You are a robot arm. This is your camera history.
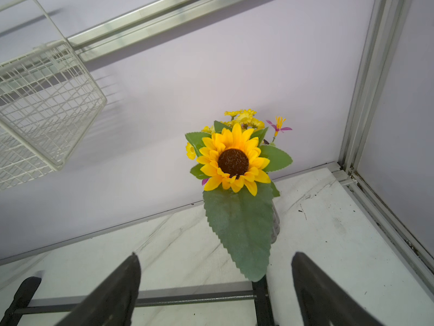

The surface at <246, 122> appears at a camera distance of 23 centimetres.
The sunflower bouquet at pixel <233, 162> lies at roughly 21 centimetres from the camera.
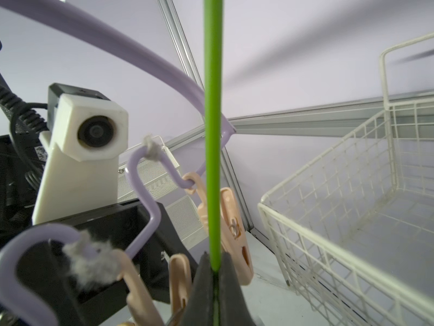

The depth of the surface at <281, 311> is 42 centimetres.
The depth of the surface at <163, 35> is 52 centimetres.
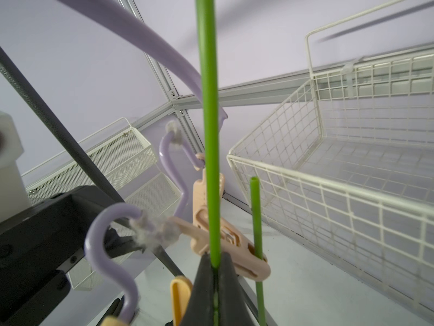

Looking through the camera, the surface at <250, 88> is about 32 centimetres away.
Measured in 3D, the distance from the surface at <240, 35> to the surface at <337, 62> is 15 centimetres.
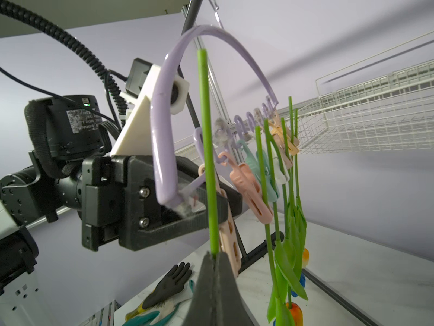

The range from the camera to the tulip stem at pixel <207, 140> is 9 centimetres.
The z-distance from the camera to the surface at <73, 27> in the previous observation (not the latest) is 45 centimetres.
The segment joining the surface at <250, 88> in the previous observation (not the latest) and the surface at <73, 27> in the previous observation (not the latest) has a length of 48 centimetres.
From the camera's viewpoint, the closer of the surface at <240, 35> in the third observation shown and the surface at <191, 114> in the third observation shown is the surface at <240, 35> in the third observation shown.
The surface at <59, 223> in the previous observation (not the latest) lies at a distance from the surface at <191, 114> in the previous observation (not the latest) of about 52 centimetres.
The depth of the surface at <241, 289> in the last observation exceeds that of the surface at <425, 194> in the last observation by 14 centimetres.
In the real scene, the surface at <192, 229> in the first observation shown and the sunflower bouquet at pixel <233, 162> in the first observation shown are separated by 30 centimetres, point to point.
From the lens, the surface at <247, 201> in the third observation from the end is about 66 centimetres away.
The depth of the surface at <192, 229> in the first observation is 45 centimetres.
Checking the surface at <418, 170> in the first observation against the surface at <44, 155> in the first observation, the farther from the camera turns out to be the surface at <418, 170> in the first observation.
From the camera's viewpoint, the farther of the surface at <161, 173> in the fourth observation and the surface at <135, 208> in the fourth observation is the surface at <135, 208> in the fourth observation.
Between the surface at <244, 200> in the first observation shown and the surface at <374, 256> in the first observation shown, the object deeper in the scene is the surface at <374, 256> in the first observation shown.
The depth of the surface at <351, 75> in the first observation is 35 centimetres.
